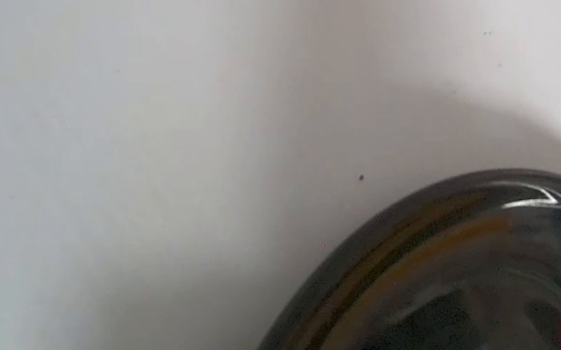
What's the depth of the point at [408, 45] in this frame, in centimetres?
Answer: Around 11.9 cm
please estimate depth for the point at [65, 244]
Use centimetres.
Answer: Around 9.7 cm
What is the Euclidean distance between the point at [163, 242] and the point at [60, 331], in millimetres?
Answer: Around 23 mm
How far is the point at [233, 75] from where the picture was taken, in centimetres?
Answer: Around 10.6 cm
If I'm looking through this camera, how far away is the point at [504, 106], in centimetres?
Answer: Around 12.8 cm
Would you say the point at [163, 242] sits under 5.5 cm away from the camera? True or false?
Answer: False
